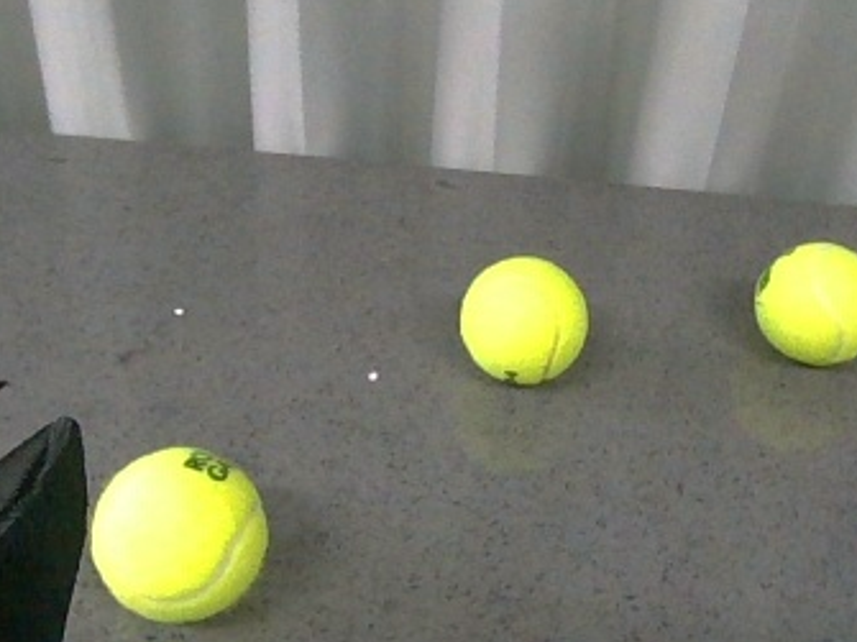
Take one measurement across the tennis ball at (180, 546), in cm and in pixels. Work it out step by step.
Real size ≈ 6.7 cm
Edges: (180, 446), (180, 622)
Size in pixels = 622 - 446 = 176 px
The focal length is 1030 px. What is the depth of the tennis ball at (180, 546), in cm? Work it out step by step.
Depth = focal length · real size / size in pixels = 1030 · 6.7 / 176 = 39.2 cm
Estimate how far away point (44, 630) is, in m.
0.090
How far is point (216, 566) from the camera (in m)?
0.387
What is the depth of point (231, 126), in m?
0.782
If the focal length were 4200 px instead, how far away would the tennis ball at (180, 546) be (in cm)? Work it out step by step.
Depth = focal length · real size / size in pixels = 4200 · 6.7 / 176 = 159.9 cm
